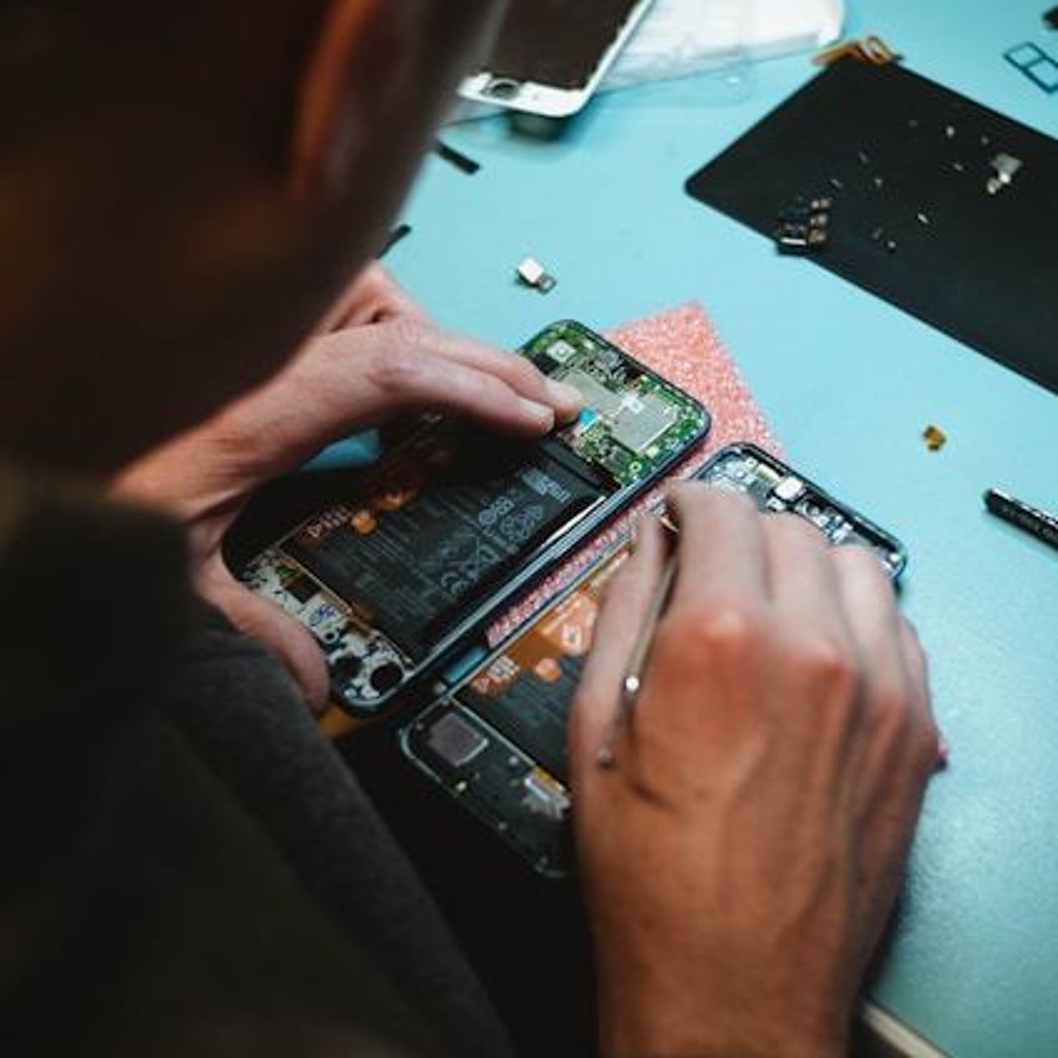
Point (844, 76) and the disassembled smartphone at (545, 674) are 32.6 cm apart.
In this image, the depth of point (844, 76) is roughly 70.1 cm.
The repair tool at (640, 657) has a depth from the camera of 45.6 cm.
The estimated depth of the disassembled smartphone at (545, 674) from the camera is 51.4 cm.
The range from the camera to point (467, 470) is 55.4 cm.
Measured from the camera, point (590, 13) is 69.4 cm away.
